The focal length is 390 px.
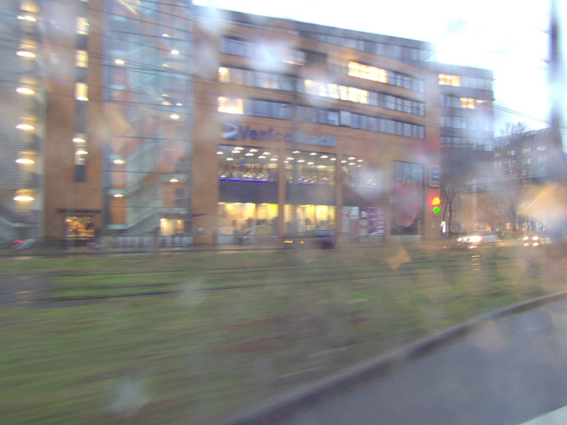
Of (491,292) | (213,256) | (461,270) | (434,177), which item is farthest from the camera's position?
(434,177)

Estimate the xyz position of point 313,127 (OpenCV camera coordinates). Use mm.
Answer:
(401, -1093, 5211)

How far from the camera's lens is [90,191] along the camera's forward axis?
125 feet

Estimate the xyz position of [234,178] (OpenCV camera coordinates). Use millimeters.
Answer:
(-5408, -3629, 42763)

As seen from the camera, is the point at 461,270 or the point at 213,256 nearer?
the point at 461,270

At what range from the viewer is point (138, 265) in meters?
15.0

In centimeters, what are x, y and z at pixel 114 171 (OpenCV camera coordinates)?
(-1696, -399, 3893)

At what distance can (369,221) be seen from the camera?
49.8 meters

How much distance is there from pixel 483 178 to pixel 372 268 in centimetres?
3799

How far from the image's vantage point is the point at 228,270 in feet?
45.3

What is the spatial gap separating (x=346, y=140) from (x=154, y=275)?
3901 cm

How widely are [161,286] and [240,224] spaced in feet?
108

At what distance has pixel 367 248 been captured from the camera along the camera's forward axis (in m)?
24.1

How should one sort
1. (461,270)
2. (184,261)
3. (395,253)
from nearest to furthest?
(461,270)
(184,261)
(395,253)

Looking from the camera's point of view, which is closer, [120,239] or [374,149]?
[120,239]

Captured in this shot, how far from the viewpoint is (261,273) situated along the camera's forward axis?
12888mm

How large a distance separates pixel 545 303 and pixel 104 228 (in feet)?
122

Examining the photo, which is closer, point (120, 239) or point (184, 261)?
point (184, 261)

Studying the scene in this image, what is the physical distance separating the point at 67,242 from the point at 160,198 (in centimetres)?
888

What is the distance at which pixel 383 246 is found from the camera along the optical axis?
26358 millimetres

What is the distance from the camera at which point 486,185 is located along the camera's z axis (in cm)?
4517

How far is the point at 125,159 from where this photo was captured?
3756cm

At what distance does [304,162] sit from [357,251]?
17.8 metres
